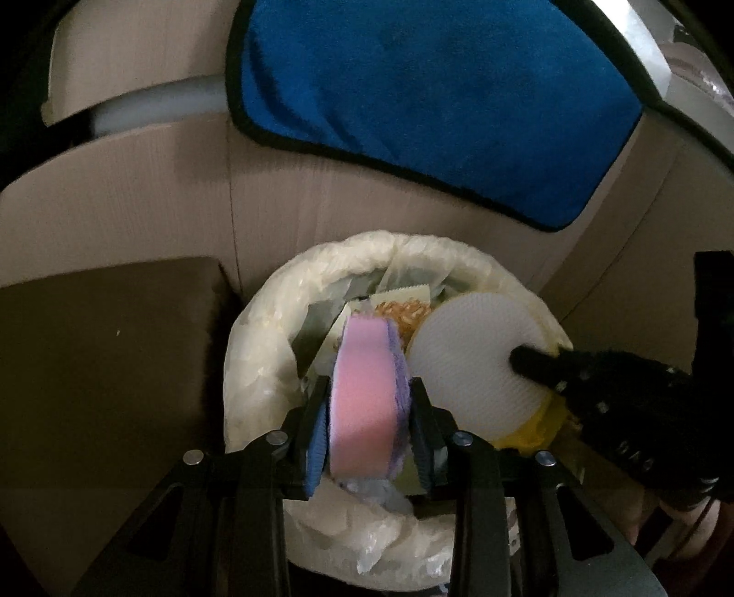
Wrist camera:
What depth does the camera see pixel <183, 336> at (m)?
0.166 metres
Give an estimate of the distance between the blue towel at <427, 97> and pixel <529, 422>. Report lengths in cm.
21.0 centimetres
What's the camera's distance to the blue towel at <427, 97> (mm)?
134 millimetres
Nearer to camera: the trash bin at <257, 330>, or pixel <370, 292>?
The trash bin at <257, 330>
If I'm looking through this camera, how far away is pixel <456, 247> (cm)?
22.7 centimetres
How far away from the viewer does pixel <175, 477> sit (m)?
0.051 metres
